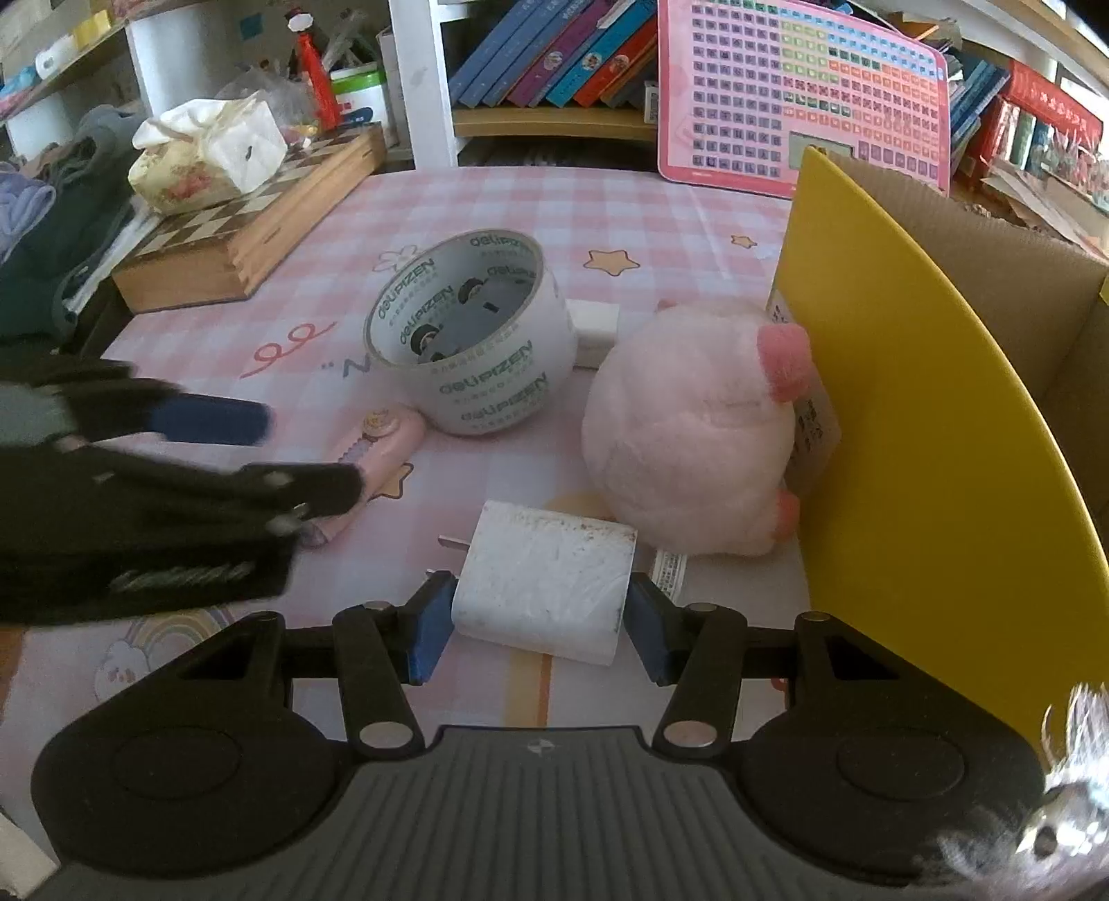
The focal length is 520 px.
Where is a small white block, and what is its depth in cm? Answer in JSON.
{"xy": [592, 326], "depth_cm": 23.3}
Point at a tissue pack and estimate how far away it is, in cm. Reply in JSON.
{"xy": [208, 150], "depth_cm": 28.2}
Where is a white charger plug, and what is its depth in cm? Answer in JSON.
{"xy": [547, 583], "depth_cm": 14.1}
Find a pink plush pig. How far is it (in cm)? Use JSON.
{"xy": [686, 430], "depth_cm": 13.8}
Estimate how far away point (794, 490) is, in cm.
19.2
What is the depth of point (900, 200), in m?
0.162
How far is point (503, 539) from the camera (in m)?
0.150
